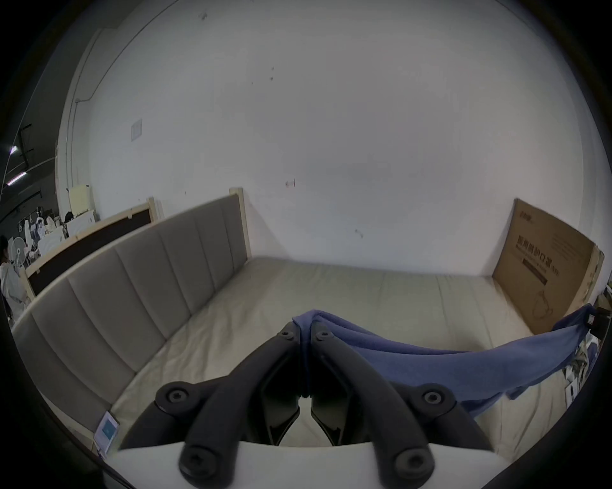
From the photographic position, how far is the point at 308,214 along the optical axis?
2.803 feet

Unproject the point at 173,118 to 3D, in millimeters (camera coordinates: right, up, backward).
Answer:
(-857, 817, -763)

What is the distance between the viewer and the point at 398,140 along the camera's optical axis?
2.027 ft

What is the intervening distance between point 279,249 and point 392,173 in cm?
68.1

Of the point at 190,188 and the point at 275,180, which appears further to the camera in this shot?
the point at 190,188

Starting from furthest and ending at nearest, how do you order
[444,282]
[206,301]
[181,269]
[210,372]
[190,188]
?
[190,188], [444,282], [206,301], [181,269], [210,372]

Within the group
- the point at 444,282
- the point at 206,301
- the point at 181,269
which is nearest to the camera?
the point at 181,269

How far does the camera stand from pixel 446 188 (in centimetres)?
63.8

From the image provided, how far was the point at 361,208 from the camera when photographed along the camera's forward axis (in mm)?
783

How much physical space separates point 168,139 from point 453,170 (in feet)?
5.340

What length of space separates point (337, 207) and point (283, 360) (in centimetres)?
78.5

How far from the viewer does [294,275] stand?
82.3 cm

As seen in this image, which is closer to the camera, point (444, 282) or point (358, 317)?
point (358, 317)

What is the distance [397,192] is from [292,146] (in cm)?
51.1

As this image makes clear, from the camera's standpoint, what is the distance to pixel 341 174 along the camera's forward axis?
741 millimetres

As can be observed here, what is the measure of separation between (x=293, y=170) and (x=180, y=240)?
1.822 ft

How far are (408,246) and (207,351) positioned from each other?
933 mm

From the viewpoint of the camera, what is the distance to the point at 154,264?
0.411 meters

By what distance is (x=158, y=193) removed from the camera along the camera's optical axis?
100.6 centimetres

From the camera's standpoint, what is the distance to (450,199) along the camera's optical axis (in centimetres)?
65.1

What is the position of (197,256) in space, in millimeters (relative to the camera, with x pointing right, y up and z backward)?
(-402, -43, -591)

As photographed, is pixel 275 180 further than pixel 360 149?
Yes

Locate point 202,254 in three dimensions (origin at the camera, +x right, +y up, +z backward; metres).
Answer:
(-0.397, -0.035, -0.619)
